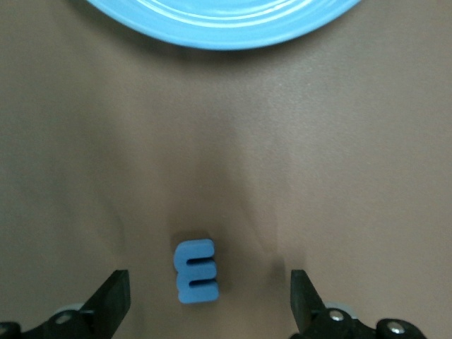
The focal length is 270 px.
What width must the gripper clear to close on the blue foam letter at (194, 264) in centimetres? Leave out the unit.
2.3

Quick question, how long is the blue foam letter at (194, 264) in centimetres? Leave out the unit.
3.7

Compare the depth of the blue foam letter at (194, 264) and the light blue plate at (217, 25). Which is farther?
blue foam letter

